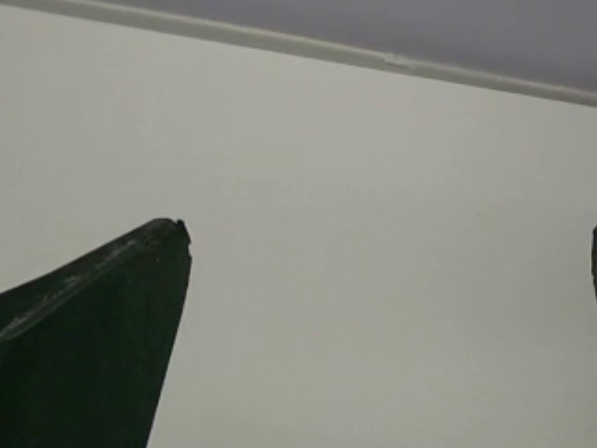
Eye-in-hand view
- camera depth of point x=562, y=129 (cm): 81.6
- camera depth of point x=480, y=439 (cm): 55.0
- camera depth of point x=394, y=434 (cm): 53.6
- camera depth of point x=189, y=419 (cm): 50.8
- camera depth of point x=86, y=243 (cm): 56.8
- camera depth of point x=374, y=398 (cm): 54.9
